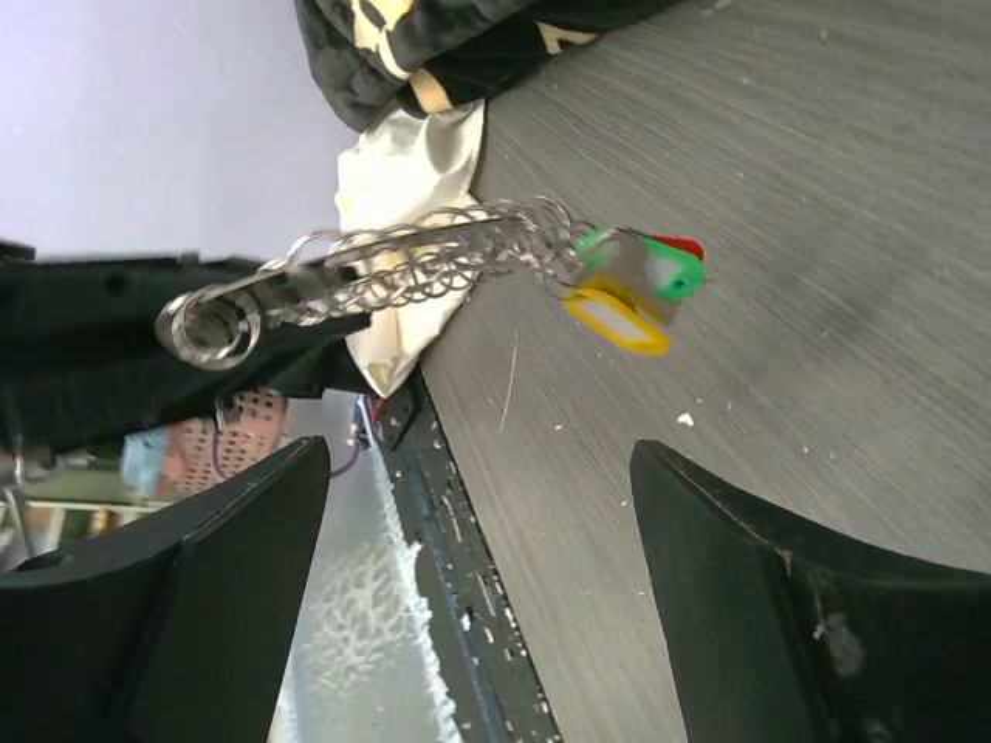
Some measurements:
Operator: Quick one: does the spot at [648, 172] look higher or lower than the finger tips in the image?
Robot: Higher.
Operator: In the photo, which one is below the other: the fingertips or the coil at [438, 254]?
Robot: The fingertips.
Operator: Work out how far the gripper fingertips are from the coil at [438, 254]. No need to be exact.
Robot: Approximately 7 cm.
